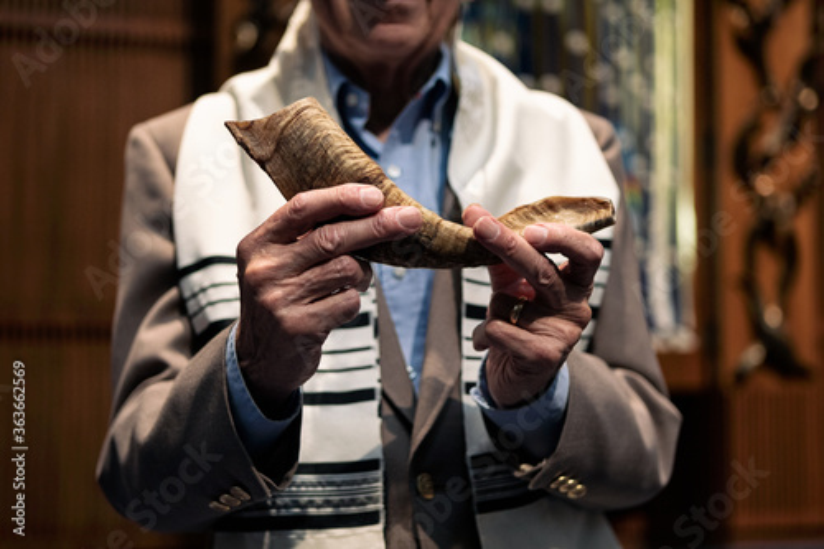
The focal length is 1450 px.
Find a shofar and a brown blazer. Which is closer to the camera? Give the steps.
Shofar: at (341, 160), depth ≈ 119.0 cm
Brown blazer: at (211, 459), depth ≈ 131.2 cm
Comparison: 119.0 < 131.2
Answer: shofar
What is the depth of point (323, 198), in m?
1.16
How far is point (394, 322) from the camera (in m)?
1.46
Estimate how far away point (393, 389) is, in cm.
141.3
